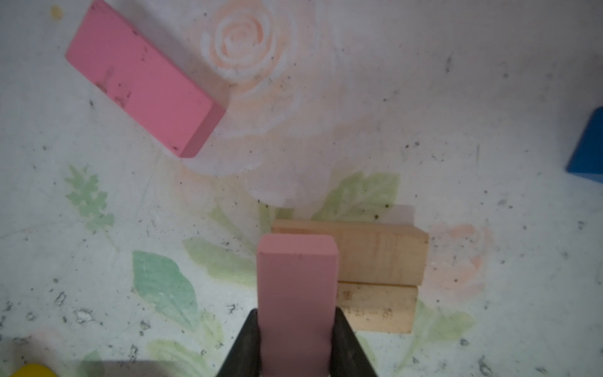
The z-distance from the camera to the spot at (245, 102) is 4 inches.
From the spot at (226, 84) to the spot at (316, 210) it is 3 inches.
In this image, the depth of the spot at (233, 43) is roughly 4 inches.
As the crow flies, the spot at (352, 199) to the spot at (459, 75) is 3 inches.
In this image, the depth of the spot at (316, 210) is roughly 4 inches.
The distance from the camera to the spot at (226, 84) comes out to 4 inches.
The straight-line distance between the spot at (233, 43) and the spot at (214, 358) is 7 inches.
